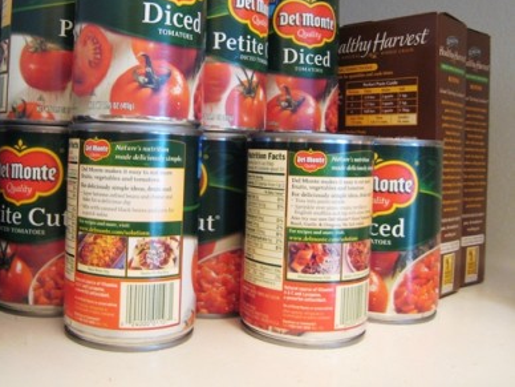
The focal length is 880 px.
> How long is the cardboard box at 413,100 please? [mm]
Approximately 197 millimetres.
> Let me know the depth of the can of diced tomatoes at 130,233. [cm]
The camera is 50.1 centimetres from the can of diced tomatoes at 130,233.
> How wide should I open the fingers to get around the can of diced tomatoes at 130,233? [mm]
The can of diced tomatoes at 130,233: about 73 millimetres.
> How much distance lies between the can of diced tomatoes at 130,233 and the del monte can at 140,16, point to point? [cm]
Roughly 12.4 centimetres in a straight line.
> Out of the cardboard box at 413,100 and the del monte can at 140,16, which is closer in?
The del monte can is nearer the lens.
